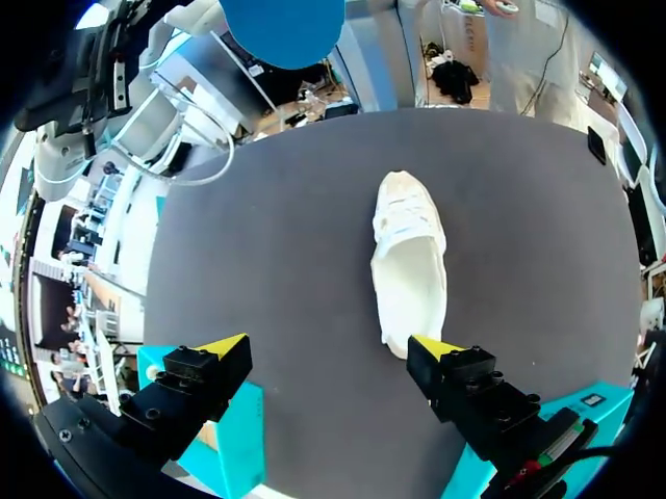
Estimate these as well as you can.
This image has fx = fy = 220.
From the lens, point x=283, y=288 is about 41.9 centimetres away.
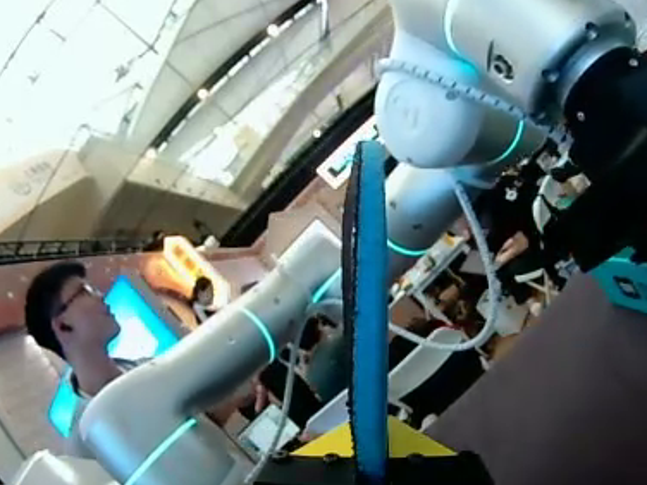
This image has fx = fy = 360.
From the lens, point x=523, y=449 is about 49.1 centimetres away.
